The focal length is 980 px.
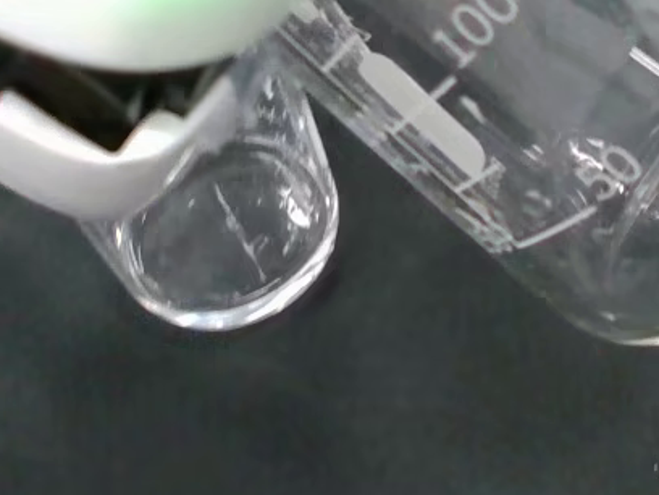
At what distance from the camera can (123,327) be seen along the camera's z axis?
266mm

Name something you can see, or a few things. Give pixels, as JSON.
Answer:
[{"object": "held beaker", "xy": [598, 126]}]

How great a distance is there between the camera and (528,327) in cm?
24.1

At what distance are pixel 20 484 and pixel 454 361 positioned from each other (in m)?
0.11

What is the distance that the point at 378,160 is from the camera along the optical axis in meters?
0.28

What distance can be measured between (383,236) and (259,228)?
0.109 ft

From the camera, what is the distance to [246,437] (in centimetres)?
24.1

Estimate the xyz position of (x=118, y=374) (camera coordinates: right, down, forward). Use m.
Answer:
(-0.055, 0.033, 0.258)

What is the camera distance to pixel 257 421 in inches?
9.55

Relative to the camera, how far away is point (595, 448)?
22.1 centimetres

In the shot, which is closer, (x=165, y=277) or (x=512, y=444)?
(x=512, y=444)

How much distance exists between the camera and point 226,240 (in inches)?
10.39

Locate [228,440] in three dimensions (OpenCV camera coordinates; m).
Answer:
(-0.025, 0.047, 0.241)

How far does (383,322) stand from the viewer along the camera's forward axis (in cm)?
25.0

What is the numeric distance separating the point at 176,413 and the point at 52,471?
3.4 centimetres

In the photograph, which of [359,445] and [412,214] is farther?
[412,214]

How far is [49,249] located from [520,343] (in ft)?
0.45

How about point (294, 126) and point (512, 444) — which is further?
point (294, 126)
